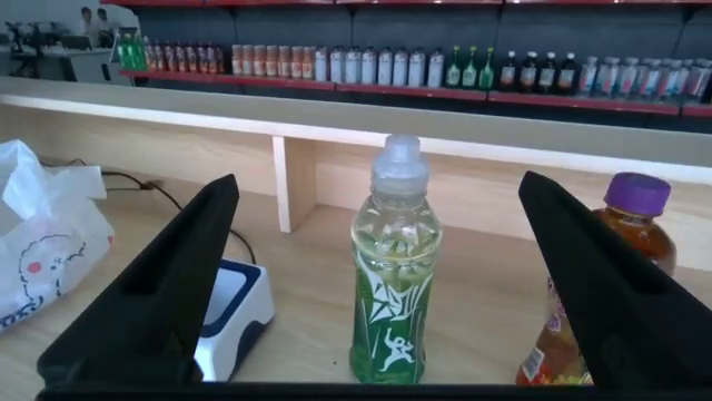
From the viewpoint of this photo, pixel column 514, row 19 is 1.64 meters away.
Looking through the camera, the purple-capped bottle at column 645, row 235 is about 0.22 meters away.
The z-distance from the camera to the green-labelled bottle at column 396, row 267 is 0.23 meters.
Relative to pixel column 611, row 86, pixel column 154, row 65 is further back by 0.63 meters.
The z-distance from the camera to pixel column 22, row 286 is 0.38 meters.
